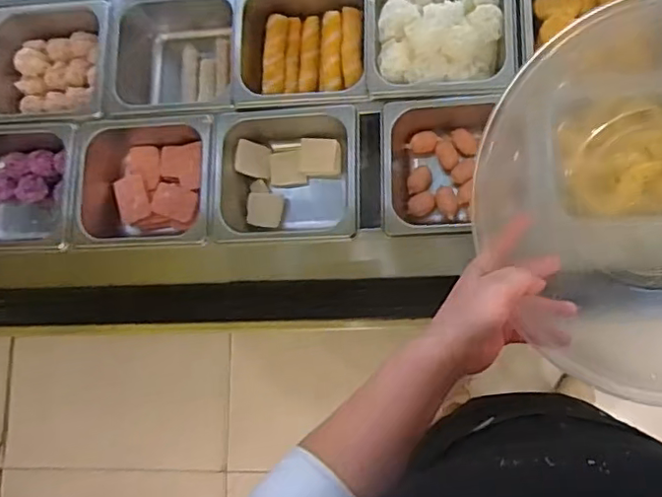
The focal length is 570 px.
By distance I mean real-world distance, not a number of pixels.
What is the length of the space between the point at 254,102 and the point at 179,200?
0.158 m

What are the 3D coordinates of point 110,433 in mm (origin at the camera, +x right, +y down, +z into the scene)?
(-604, 525, 1769)

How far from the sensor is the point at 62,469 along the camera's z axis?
1.719 metres

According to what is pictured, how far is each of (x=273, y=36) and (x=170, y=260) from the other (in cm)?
30.4

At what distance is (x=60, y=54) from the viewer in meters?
0.836

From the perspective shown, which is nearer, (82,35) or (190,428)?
(82,35)

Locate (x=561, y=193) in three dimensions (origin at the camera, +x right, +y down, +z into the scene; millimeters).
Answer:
(252, -60, 585)

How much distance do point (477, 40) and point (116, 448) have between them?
5.208ft

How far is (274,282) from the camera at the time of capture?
800mm

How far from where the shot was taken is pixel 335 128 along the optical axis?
0.689 meters

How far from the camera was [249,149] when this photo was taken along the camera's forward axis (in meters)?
0.729

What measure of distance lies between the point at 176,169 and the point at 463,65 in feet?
1.252

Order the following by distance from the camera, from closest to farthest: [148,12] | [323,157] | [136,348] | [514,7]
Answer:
1. [514,7]
2. [323,157]
3. [148,12]
4. [136,348]

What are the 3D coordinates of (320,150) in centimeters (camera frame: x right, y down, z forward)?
(-0.6, -12.2, 71.2)

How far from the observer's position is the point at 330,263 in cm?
82.6

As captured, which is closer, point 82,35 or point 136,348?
point 82,35

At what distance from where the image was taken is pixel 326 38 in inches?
28.13

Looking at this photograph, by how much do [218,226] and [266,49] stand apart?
0.754ft

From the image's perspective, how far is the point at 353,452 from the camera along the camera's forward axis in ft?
1.274

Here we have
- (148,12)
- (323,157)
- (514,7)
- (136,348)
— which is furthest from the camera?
(136,348)

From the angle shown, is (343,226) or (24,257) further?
(24,257)

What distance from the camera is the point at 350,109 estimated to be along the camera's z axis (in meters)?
0.659

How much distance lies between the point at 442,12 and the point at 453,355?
42.7 centimetres
